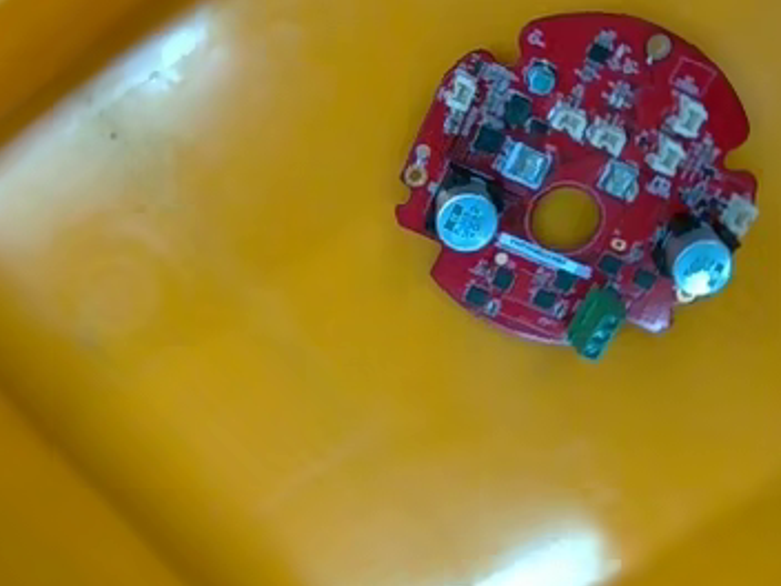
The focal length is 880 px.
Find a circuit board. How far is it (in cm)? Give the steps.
Position in the image: (571, 189)
Endpoints: (431, 102), (733, 253)
Apparent span = √((733 - 431)² + (253 - 102)²) = 338 px
True span ≈ 8.6 cm
Distance = focal length × true span / apparent span = 880 × 8.6 / 338 = 22.4 cm
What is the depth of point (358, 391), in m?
0.259
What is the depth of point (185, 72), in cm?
22.6
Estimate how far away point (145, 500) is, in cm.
26.8
